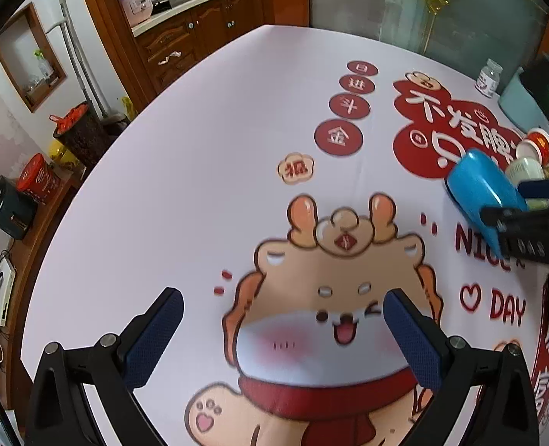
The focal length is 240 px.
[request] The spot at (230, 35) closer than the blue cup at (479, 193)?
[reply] no
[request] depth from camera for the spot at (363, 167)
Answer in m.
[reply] Somewhere near 0.227 metres.
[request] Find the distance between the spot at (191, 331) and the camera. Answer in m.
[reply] It's about 0.170 metres away.
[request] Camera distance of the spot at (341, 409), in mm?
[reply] About 133 millimetres from the camera.
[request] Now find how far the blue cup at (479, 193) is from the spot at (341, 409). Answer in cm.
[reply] I get 21.7 centimetres.
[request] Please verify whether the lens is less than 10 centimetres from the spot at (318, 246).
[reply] no
